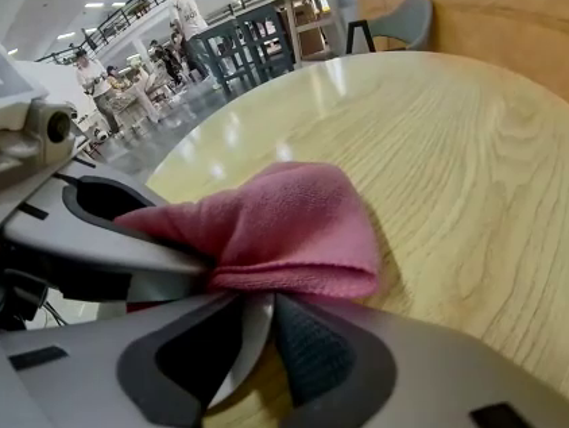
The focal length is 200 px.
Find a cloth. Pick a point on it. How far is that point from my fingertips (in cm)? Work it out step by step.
Where the fingertips would meet: at (244, 282), depth ≈ 10.7 cm
Cloth: at (295, 230), depth ≈ 10.7 cm
Ahead = object depth − fingertip depth = 10.7 − 10.7 = 0.0 cm
Right of the fingertips ≈ 2.8 cm
Down from the fingertips ≈ -3.0 cm
Distance = √(ahead² + right² + down²) = √(0.0² + 2.8² + (-3.0)²) = 4.1 cm
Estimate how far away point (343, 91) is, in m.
0.251
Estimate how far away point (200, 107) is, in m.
2.681
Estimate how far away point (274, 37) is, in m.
1.911
